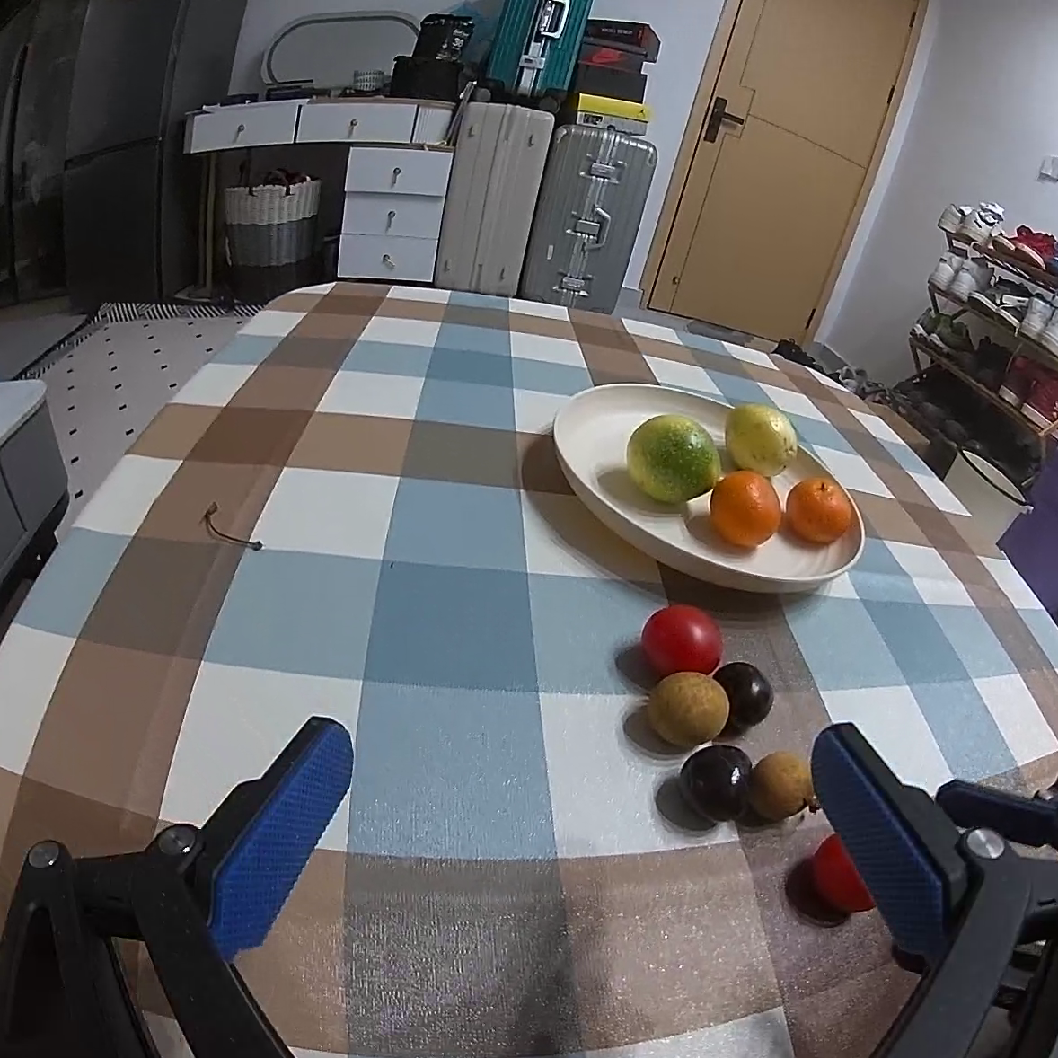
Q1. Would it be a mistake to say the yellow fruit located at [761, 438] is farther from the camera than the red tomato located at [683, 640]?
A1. no

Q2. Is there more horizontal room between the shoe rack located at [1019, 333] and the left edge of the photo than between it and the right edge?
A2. yes

